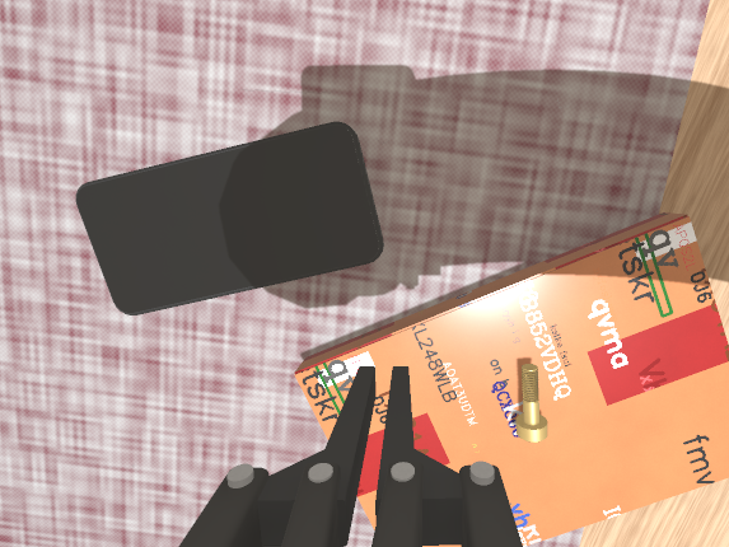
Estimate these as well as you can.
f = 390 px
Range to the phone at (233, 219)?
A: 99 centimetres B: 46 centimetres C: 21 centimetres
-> C
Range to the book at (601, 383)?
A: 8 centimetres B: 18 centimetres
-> B
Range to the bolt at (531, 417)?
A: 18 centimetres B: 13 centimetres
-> A
